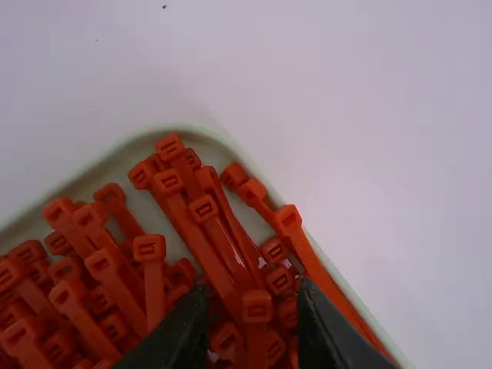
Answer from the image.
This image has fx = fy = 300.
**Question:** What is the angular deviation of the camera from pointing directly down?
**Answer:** approx. 10 degrees

